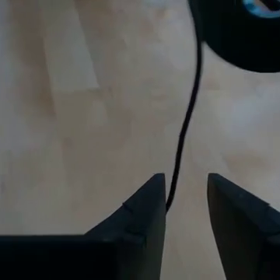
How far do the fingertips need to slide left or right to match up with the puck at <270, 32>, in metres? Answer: I'd say 0.031 metres to the right.
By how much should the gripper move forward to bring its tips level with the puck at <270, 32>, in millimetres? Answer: 11 millimetres.
